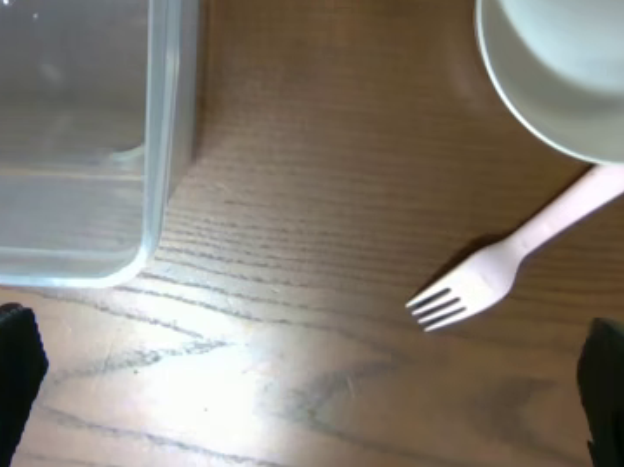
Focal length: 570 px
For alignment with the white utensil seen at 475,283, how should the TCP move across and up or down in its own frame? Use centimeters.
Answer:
Shift 7.9 cm right and 9.2 cm down.
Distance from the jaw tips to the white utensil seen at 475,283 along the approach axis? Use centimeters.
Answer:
About 14.0 cm along the axis.
